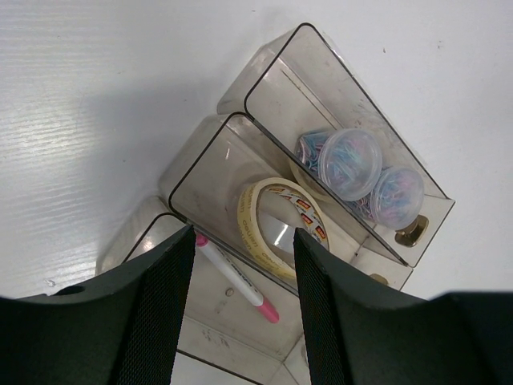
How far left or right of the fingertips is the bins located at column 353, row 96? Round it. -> Right 3 in
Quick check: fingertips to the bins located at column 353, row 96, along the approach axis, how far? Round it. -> 6 in
